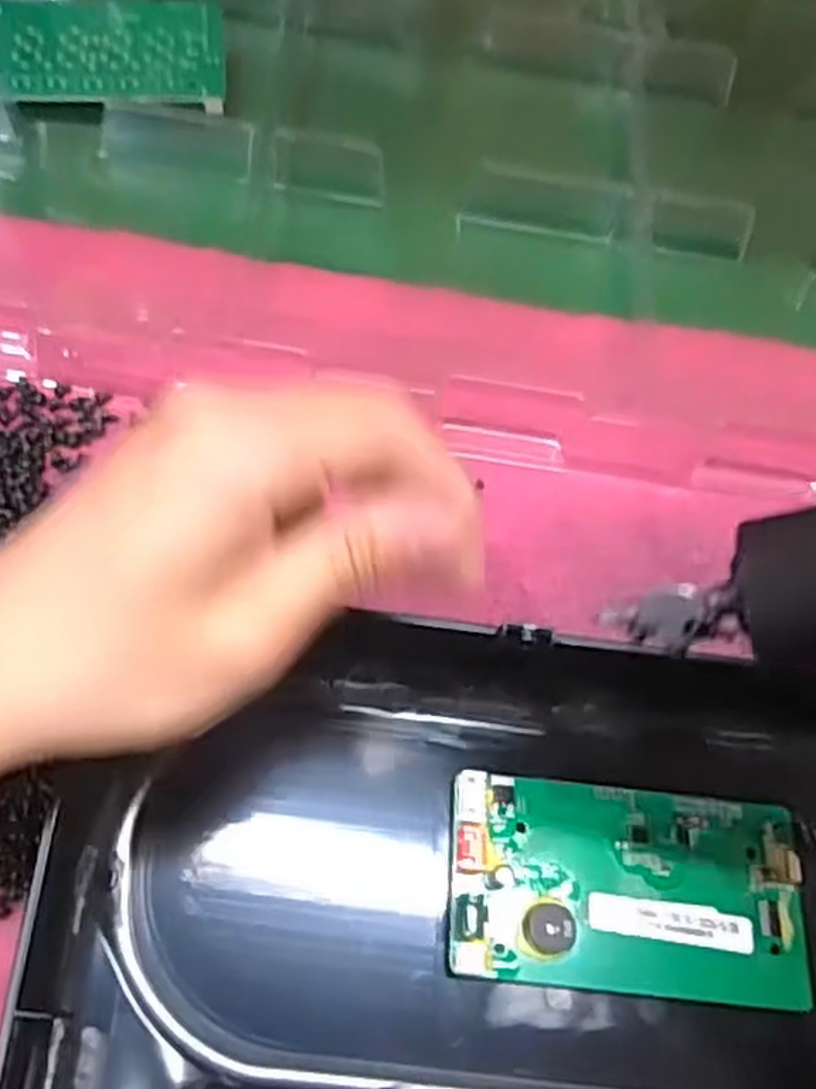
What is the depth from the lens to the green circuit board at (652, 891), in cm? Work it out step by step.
Edges: (448, 873), (804, 911)
Actual span across the view ≈ 10.8 cm
Span in pixels = √((804 − 448)² + (911 − 873)²) = 358 px
Focal length ≈ 920 px
Distance from the camera = focal length × actual span ÷ span in pixels = 920 × 10.8 ÷ 358 = 27.8 cm
